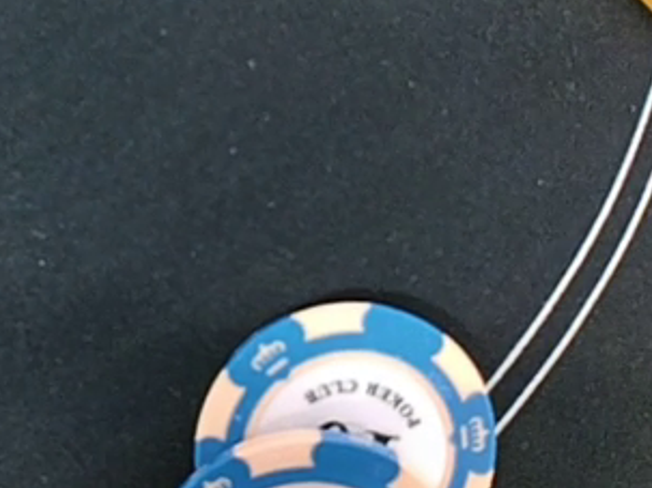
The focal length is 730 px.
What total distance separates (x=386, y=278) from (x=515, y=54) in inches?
1.47

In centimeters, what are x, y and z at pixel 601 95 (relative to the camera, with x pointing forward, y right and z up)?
(10.2, 4.1, 2.2)

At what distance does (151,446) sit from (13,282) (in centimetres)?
2.8

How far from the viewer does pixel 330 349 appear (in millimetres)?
91

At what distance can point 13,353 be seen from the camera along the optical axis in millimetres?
89

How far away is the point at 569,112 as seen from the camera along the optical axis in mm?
101

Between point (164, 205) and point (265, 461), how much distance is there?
3.5cm

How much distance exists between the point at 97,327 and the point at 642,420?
0.260 feet

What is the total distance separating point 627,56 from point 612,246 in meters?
0.029

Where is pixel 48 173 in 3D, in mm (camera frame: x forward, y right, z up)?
(91, -36, 9)

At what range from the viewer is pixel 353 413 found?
9.0cm

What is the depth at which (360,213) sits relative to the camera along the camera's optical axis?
0.317 feet

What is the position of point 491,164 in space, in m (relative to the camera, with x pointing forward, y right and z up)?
(0.099, 0.023, 0.011)

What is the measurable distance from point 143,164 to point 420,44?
0.041 meters

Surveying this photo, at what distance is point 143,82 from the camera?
93 mm

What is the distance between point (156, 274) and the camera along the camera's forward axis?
9.3 cm

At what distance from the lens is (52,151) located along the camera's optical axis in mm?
91

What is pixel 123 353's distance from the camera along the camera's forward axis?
91mm
